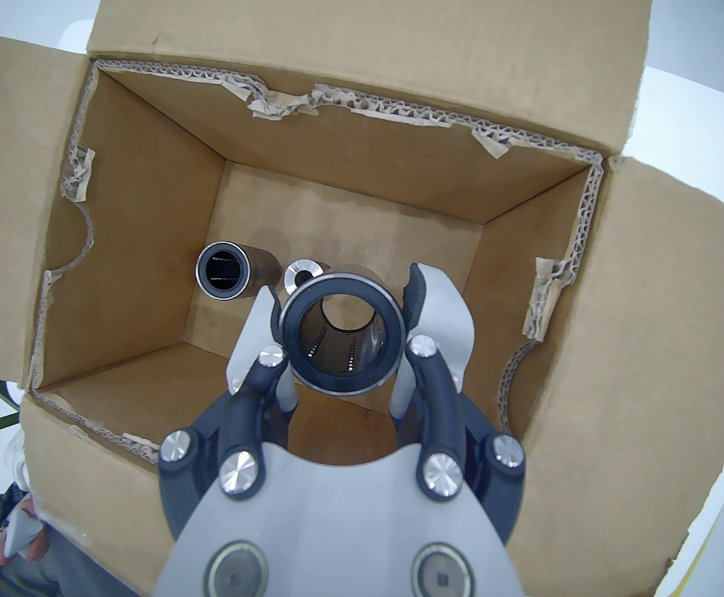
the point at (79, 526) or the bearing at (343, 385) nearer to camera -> the bearing at (343, 385)
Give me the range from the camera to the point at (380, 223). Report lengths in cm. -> 27.6 cm
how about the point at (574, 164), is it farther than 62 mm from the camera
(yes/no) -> yes
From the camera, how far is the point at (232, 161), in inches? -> 11.5 in
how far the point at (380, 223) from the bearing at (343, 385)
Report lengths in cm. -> 20.8 cm
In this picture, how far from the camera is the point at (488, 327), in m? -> 0.190 m
